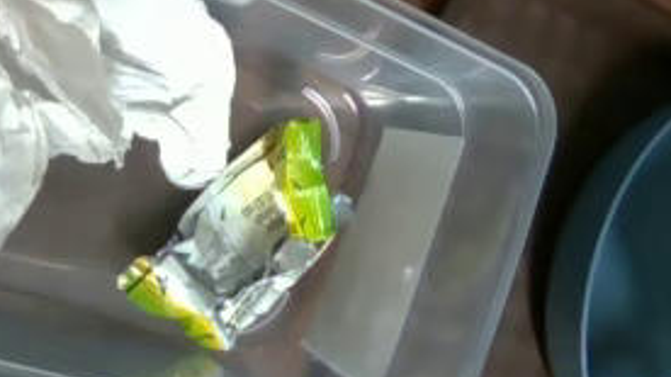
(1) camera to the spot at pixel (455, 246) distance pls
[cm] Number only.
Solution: 25.4
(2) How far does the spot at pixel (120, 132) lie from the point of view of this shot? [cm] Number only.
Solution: 23.3
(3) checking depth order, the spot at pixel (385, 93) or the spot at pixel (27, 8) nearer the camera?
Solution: spot at pixel (27, 8)
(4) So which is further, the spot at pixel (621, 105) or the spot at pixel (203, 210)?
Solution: spot at pixel (621, 105)
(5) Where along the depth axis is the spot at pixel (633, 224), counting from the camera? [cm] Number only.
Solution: 38.1
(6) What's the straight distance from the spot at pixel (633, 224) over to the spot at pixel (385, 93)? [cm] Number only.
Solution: 15.6
